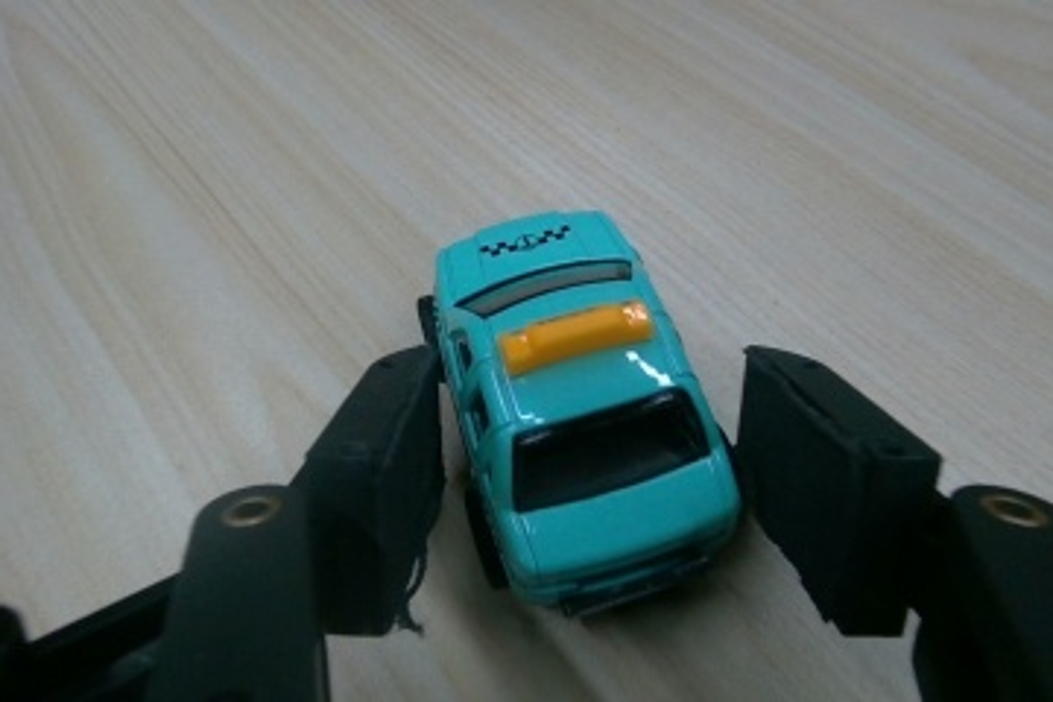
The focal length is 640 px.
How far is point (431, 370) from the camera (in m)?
0.086
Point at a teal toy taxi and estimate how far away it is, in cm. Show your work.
Position in the image: (601, 495)
Opposite edges: (464, 438), (694, 380)
Span in pixels = sqrt((694 - 464)^2 + (438 - 380)^2) = 237 px
Physical span ≈ 3.1 cm
Distance = focal length * physical span / span in pixels = 640 * 3.1 / 237 = 8.4 cm
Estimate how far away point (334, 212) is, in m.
0.143
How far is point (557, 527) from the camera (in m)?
0.077
